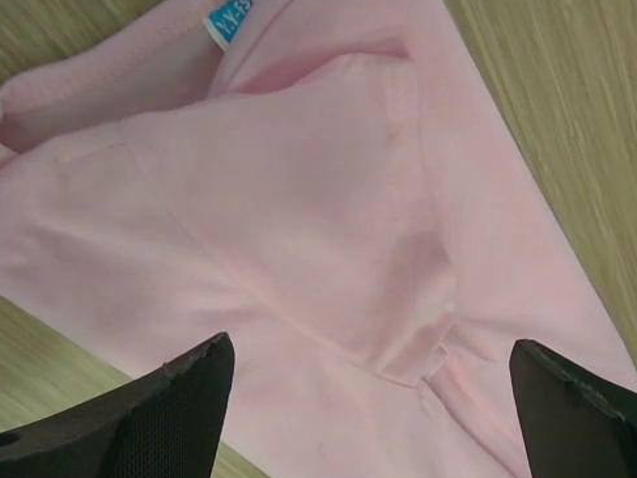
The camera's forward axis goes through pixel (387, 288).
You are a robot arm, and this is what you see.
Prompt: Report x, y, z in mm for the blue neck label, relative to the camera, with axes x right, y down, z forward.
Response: (-63, -108, 204)

